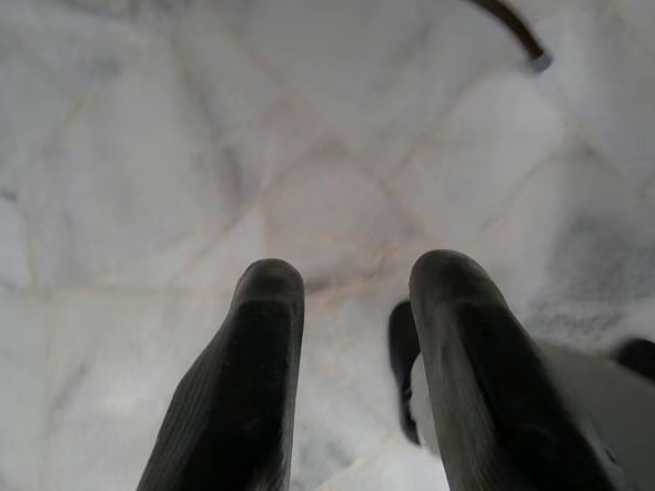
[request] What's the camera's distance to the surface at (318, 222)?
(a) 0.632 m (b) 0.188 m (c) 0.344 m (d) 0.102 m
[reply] a
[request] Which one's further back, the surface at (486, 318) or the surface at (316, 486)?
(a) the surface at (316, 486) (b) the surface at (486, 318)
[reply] a
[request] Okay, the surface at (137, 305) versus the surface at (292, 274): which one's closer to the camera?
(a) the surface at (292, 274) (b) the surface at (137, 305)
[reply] a
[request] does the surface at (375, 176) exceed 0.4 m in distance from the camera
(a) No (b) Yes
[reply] b
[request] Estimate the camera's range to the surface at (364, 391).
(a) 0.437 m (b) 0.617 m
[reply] b
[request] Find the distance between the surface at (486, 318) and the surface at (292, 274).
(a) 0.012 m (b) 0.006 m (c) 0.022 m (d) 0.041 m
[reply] d
